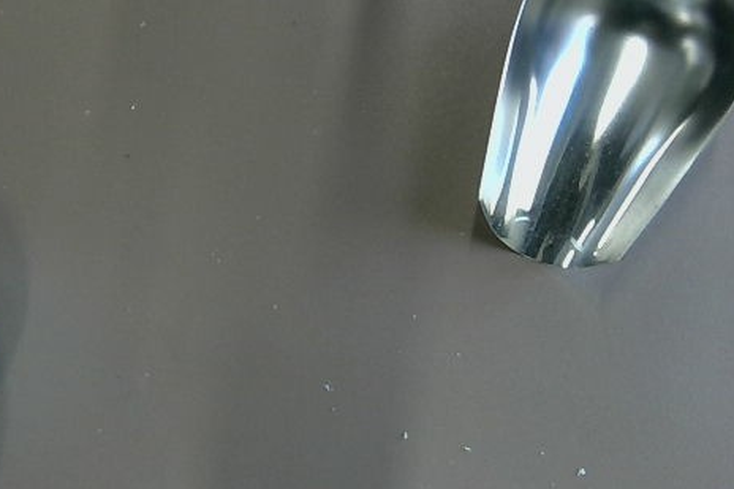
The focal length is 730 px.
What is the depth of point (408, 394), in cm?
34.1
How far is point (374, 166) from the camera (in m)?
0.348
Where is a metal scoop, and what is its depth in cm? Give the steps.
Position in the image: (636, 35)
Edges: (521, 13), (710, 135)
Size in pixels = √((710 − 521)² + (135 − 13)²) = 225 px
Real size ≈ 9.3 cm
Depth = focal length × real size ÷ size in pixels = 730 × 9.3 ÷ 225 = 30.2 cm
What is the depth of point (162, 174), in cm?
36.1
